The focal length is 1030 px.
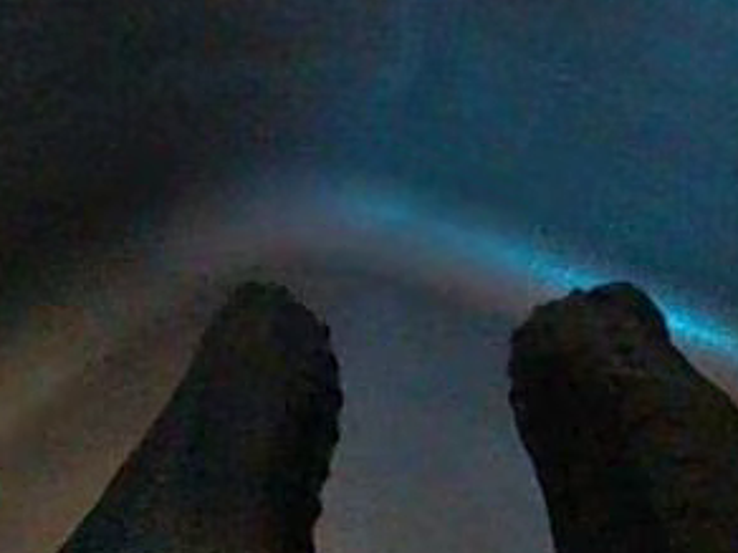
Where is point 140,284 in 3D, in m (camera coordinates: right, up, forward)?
(-0.090, -0.003, 0.399)

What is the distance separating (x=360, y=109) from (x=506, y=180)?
66mm

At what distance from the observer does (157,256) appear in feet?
1.329

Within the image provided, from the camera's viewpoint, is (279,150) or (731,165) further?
(279,150)

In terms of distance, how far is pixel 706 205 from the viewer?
366mm

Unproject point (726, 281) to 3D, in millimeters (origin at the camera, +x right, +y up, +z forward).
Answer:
(133, -2, 375)

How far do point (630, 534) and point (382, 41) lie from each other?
0.338 metres

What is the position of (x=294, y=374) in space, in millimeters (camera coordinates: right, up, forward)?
(-6, -8, 85)

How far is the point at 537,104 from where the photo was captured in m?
0.381

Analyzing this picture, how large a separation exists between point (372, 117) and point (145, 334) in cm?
12.5

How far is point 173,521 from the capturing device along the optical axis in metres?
0.066

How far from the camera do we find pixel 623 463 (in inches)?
2.98

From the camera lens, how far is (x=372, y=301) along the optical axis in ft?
1.347

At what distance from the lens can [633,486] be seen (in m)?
0.073

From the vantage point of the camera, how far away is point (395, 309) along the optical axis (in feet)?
1.336

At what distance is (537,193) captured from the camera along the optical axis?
399mm

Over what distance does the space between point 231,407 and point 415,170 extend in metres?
0.345

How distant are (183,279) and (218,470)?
1.128ft
